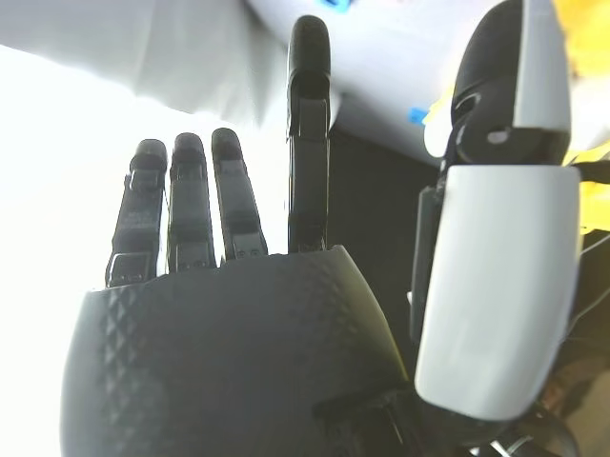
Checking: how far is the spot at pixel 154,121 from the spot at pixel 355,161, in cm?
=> ~57.3 cm.
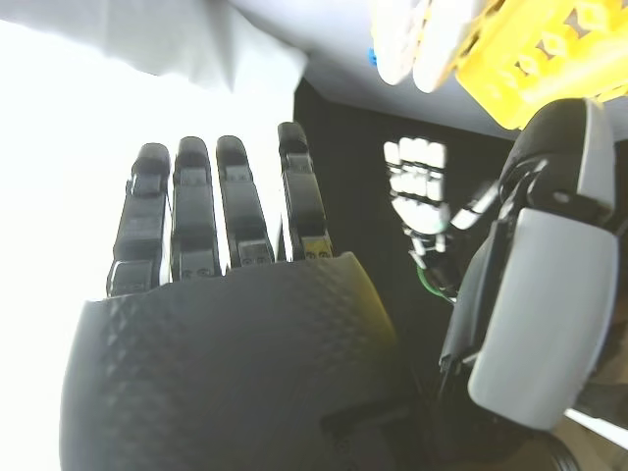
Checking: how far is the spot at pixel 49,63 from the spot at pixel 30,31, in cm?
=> ~2.6 cm.
